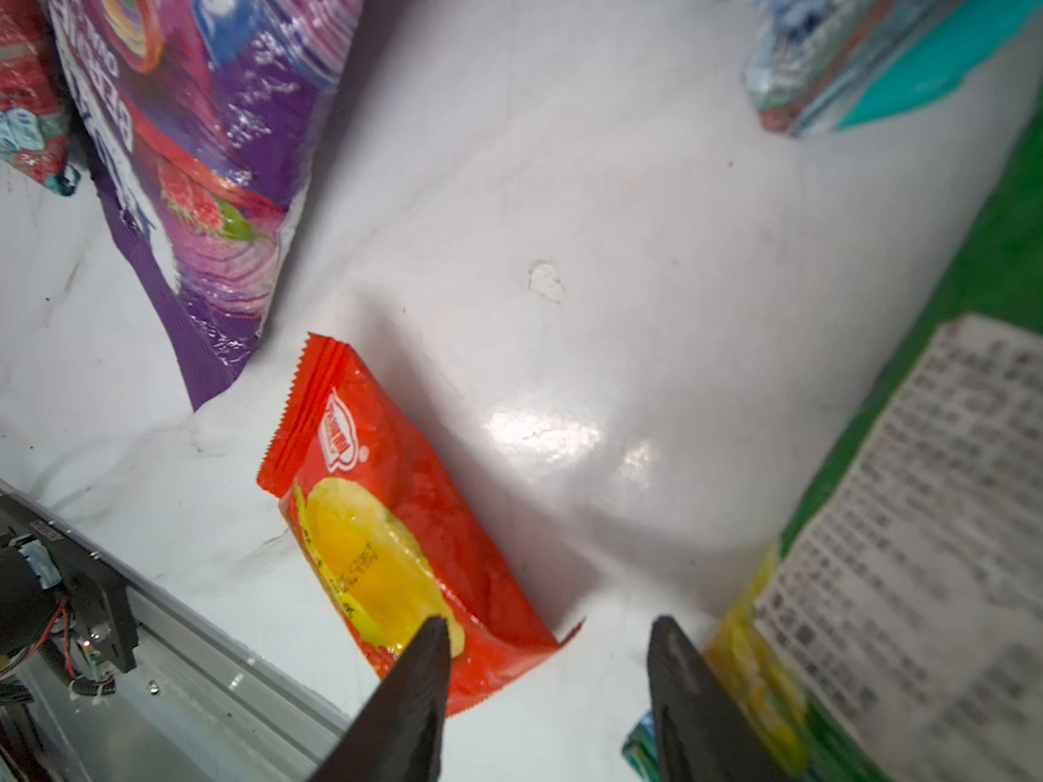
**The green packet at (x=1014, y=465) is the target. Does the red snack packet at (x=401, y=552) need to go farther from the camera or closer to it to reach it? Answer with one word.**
closer

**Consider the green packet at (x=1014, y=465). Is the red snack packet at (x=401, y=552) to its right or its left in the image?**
left

